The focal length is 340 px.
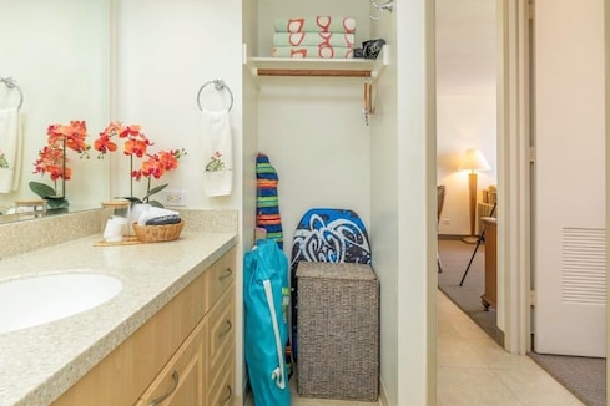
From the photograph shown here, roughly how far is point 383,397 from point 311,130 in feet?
5.23

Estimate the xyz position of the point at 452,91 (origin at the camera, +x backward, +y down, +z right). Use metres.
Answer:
(-6.26, -2.02, 2.64)

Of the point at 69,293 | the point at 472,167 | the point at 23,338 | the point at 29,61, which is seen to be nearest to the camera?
the point at 23,338

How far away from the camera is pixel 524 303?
2.37m

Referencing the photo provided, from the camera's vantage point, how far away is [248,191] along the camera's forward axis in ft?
6.29

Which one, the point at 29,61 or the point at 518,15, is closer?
the point at 29,61

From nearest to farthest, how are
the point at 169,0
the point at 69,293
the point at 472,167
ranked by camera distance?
1. the point at 69,293
2. the point at 169,0
3. the point at 472,167

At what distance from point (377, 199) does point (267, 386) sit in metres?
1.13

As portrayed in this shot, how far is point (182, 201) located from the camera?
1.77 m

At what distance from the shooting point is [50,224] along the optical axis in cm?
132

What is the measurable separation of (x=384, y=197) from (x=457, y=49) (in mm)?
3055

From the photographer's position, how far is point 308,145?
7.50 feet

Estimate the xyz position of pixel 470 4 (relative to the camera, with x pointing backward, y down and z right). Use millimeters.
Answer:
(-2842, -1641, 1359)

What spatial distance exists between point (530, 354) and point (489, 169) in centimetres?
496

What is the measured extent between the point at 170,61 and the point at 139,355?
1.49m

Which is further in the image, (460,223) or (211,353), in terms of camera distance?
(460,223)

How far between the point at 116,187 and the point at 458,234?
6.62m

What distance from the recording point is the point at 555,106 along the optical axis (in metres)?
2.28

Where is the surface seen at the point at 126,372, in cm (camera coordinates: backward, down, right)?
(-71, 35, -37)

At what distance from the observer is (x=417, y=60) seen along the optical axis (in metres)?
1.45

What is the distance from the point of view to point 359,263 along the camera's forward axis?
2.19m

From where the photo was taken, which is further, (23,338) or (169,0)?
(169,0)

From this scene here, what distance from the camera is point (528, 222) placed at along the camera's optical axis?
7.71 feet
